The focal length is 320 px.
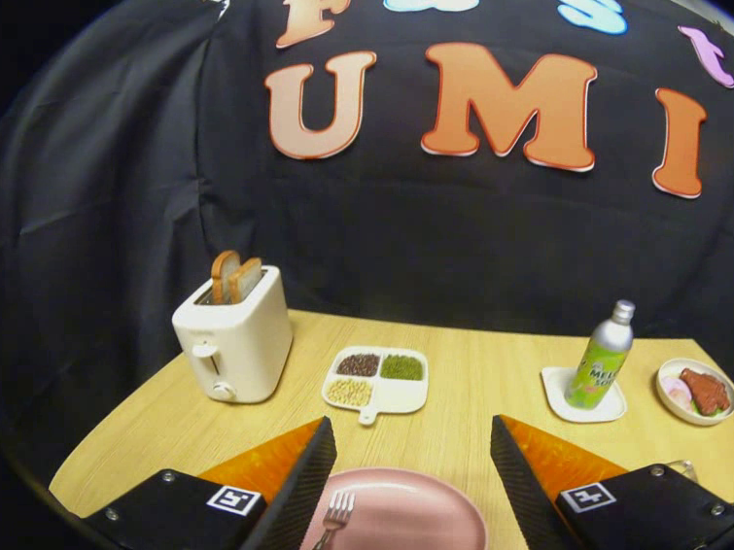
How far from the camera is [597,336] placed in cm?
33.0

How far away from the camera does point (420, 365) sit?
1.634 feet

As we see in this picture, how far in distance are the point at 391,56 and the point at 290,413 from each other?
796mm

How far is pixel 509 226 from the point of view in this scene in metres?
0.60

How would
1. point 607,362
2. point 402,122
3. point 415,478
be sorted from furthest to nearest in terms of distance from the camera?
point 402,122 → point 607,362 → point 415,478

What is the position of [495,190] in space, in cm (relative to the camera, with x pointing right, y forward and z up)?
(25.1, 58.4, 19.9)

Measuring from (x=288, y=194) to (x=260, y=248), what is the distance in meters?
0.21

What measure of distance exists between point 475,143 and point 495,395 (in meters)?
0.53

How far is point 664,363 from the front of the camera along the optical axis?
0.36 metres

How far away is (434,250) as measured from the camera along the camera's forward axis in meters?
0.69

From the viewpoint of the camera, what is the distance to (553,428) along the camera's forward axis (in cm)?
33.7

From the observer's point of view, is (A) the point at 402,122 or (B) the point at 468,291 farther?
(B) the point at 468,291

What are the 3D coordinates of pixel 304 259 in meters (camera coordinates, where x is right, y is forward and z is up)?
(-0.168, 0.845, 0.047)

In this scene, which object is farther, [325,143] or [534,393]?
[325,143]

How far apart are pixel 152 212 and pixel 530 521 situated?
0.97 m

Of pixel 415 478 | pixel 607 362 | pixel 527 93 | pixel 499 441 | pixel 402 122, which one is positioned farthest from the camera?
pixel 402 122

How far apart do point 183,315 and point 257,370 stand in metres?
0.13

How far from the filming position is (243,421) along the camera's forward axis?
38.7 centimetres

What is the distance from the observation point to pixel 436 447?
34.0 centimetres

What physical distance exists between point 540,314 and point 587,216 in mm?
281

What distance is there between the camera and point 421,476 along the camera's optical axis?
268 millimetres

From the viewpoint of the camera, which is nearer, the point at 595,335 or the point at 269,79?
the point at 595,335

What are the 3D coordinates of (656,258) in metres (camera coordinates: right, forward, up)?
(0.634, 0.490, 0.055)
